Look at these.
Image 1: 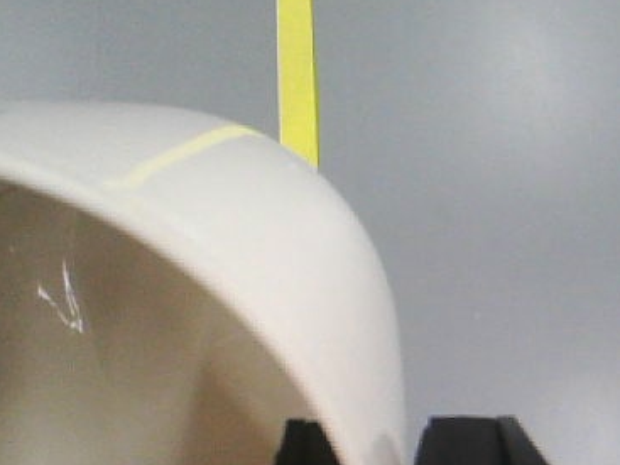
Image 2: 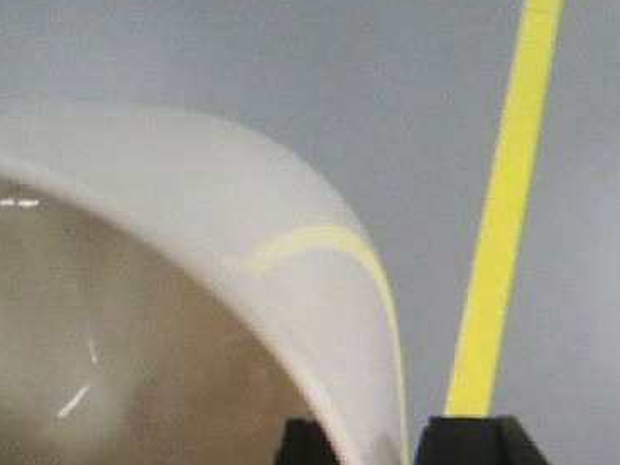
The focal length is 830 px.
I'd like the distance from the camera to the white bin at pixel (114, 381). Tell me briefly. Its depth is about 19 cm.
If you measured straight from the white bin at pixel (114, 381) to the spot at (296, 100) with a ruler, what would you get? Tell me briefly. Around 116 cm, point to point.
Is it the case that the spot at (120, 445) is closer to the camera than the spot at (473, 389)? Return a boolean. True
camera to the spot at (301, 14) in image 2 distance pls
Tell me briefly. Depth: 141 cm.
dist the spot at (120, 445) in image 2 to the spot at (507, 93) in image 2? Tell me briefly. Approximately 117 cm.
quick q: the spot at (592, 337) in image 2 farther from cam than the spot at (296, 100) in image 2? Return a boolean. False
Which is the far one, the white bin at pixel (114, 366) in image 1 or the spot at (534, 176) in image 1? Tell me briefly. The spot at (534, 176) in image 1 is further away.
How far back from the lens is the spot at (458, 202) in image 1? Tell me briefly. About 121 cm.
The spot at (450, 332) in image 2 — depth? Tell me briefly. Around 112 cm.
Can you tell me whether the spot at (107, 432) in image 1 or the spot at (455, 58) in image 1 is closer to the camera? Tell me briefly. Closer: the spot at (107, 432) in image 1
